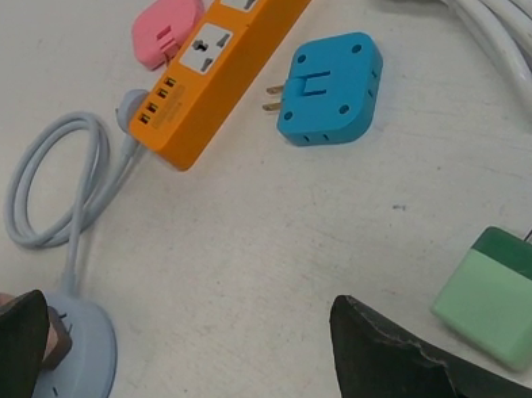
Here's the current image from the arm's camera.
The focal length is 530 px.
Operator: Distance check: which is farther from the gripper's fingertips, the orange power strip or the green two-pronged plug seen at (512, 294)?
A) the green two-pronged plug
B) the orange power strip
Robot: B)
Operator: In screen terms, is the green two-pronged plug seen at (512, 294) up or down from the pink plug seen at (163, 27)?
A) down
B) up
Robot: A)
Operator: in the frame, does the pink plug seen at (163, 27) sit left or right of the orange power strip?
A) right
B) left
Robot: B)
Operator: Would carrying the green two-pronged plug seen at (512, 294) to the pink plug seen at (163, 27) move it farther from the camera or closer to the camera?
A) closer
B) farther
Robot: B)
